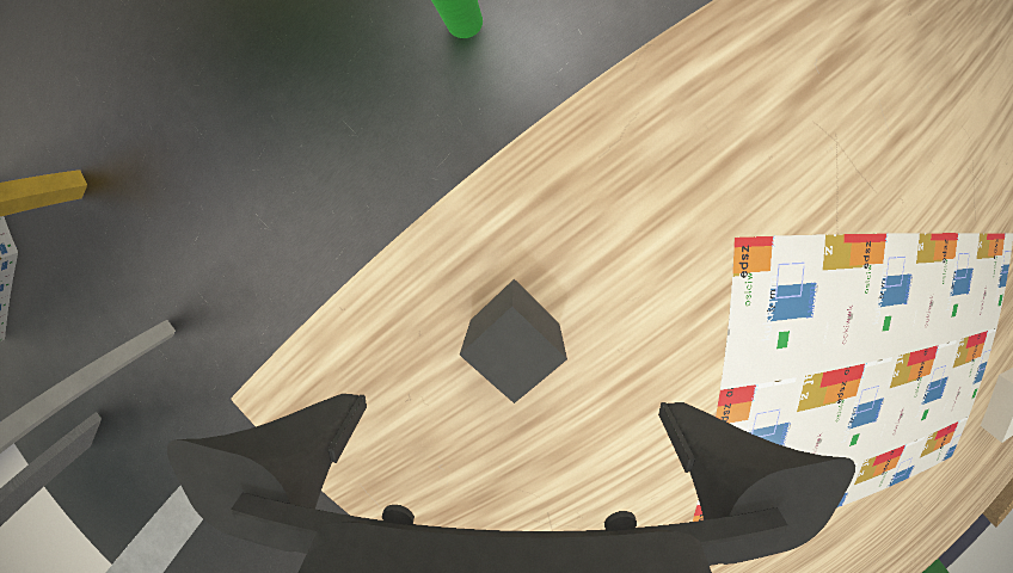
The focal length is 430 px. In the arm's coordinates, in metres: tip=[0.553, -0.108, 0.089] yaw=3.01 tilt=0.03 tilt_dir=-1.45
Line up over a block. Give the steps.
Block: pixel (514, 342)
Spot straight below the gripper: (515, 336)
Offset right in the image ≈ -0.001 m
Offset up in the image ≈ -0.002 m
Image right, in the arm's axes = (cos(yaw), sin(yaw)) = (cos(3.01), sin(3.01)) = (-0.991, 0.131)
Image up, in the arm's axes = (-sin(yaw), cos(yaw)) = (-0.131, -0.991)
Move = offset right · image right + offset up · image up = -0.001 · (-0.991, 0.131) + (-0.002) · (-0.131, -0.991) = (0.001, 0.002) m
Goal = tip + move = (0.553, -0.108) + (0.001, 0.002) = (0.554, -0.106) m
Length of the move = √(0.001² + 0.002²) = 0.002 m
Lined up already (within 0.02 m)? 0.002 < 0.02, so yes
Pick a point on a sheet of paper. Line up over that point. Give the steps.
Sheet of paper: pixel (861, 345)
Spot straight below the gripper: (515, 336)
Offset right in the image ≈ 0.205 m
Offset up in the image ≈ -0.023 m
Image right, in the arm's axes = (cos(yaw), sin(yaw)) = (cos(3.01), sin(3.01)) = (-0.991, 0.131)
Image up, in the arm's axes = (-sin(yaw), cos(yaw)) = (-0.131, -0.991)
Move = offset right · image right + offset up · image up = 0.205 · (-0.991, 0.131) + (-0.023) · (-0.131, -0.991) = (-0.200, 0.050) m
Goal = tip + move = (0.553, -0.108) + (-0.200, 0.050) = (0.353, -0.058) m
Length of the move = √((-0.200)² + 0.050²) = 0.206 m
Lined up already (within 0.02 m)? 0.206 ≥ 0.02, so no
